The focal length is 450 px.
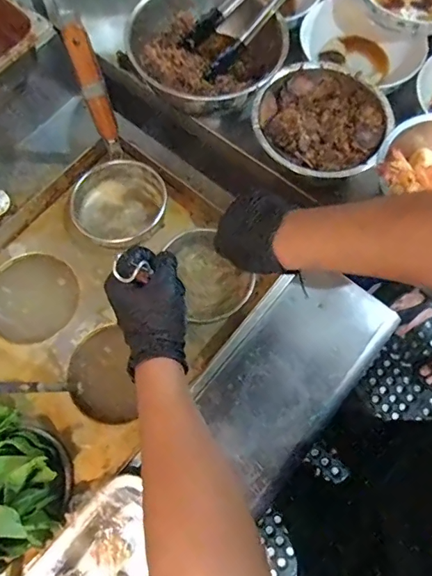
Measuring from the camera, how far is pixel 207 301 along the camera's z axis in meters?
0.645

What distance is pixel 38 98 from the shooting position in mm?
685

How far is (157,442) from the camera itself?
36.1 centimetres

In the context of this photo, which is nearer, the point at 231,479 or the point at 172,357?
the point at 231,479

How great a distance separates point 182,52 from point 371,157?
301 mm

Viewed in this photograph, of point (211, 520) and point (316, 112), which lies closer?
point (211, 520)

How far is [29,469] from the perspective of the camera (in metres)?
0.487

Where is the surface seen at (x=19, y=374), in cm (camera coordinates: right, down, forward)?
(-24.6, 10.8, 56.5)

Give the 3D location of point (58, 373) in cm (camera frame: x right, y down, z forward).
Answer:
(-19.9, 10.9, 57.2)

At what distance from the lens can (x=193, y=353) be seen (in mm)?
584

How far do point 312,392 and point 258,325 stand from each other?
11.1 cm

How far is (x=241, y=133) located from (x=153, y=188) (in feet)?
0.503

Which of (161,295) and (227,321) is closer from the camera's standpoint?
(161,295)

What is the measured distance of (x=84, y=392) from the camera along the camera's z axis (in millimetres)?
583

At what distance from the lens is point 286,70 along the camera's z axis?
1.904ft

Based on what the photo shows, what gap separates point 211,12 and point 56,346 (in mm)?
506

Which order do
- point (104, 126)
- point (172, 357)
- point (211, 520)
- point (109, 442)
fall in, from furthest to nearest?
point (104, 126), point (109, 442), point (172, 357), point (211, 520)

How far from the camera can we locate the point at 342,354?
61.5cm

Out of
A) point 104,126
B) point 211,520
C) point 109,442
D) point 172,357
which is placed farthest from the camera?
point 104,126

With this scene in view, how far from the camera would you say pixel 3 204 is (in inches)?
25.68

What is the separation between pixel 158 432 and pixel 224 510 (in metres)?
0.078

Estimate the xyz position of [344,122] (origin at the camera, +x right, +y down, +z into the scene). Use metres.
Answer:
(0.167, -0.216, 0.592)

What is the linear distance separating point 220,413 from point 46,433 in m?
0.213
